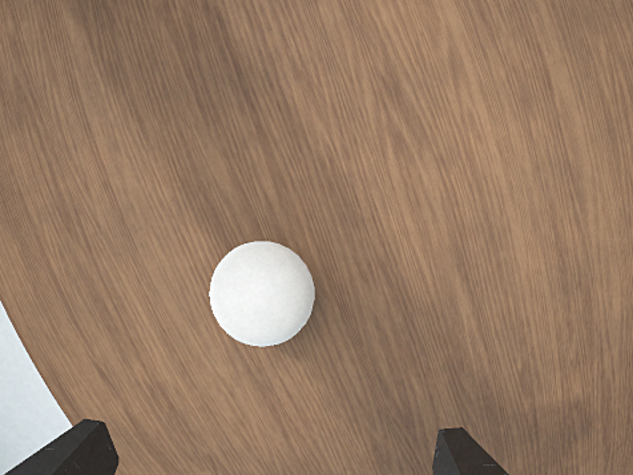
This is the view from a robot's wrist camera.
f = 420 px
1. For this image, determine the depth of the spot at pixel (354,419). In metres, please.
0.275 metres
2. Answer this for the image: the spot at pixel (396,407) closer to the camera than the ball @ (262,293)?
no
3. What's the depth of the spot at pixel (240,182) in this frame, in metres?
0.241 metres
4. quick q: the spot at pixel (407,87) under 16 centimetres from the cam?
no
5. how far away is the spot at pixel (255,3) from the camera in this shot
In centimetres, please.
21.4 centimetres
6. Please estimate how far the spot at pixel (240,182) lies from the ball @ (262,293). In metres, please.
0.074 metres
